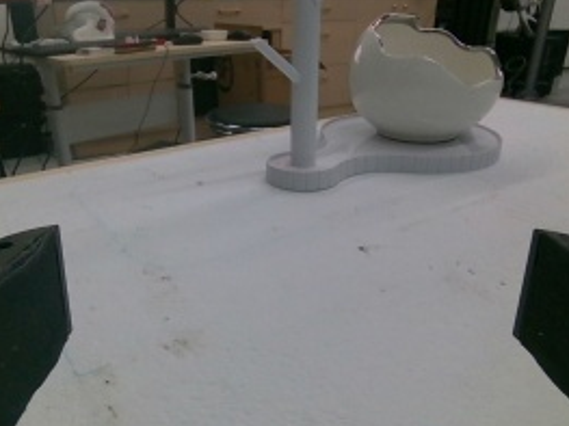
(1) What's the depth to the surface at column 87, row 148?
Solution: roughly 191.0 centimeters
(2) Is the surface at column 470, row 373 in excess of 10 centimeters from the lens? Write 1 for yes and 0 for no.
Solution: 1
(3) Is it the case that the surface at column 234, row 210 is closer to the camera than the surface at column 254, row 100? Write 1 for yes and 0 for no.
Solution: 1
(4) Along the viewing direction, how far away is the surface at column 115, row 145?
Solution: roughly 197.2 centimeters
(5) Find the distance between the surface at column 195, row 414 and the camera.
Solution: roughly 15.8 centimeters
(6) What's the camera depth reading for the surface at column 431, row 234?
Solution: roughly 29.5 centimeters
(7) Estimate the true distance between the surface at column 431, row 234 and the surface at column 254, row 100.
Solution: roughly 218.9 centimeters
